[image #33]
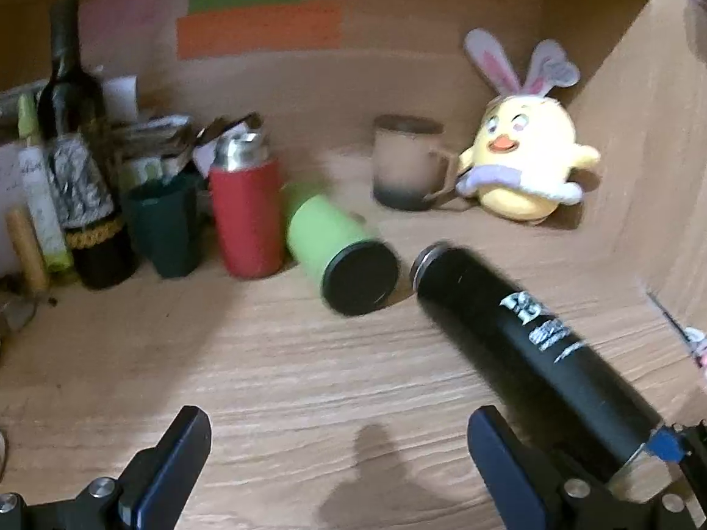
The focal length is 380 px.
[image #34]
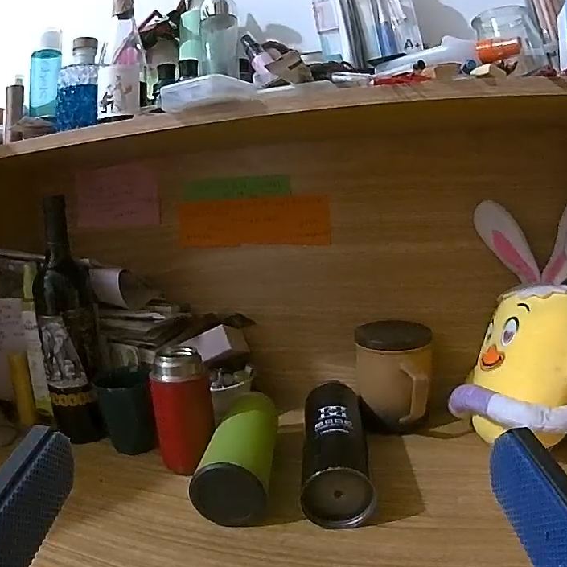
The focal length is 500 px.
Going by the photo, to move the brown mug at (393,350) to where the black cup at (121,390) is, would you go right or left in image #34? left
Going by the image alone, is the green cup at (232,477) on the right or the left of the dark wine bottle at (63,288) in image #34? right
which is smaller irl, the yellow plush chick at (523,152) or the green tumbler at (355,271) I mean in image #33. the green tumbler
